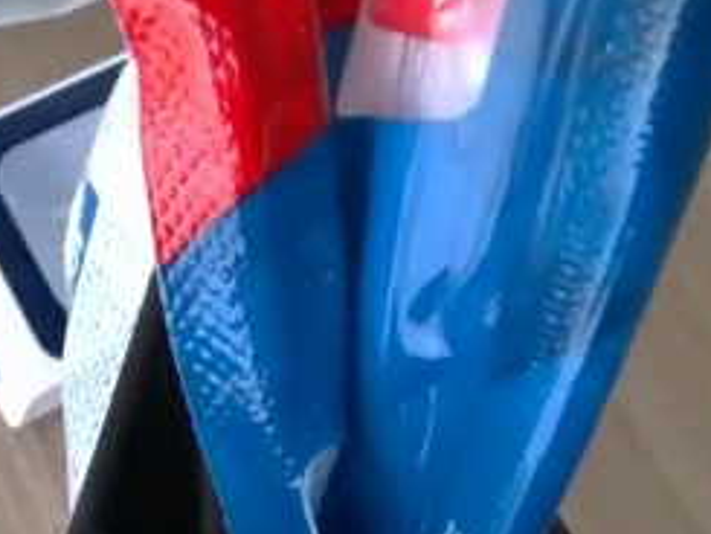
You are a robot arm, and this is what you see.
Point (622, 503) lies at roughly 0.430 m from the camera.
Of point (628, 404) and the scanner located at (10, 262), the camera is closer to the scanner located at (10, 262).
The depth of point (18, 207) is 0.284 m.
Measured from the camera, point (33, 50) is 0.368 m away.
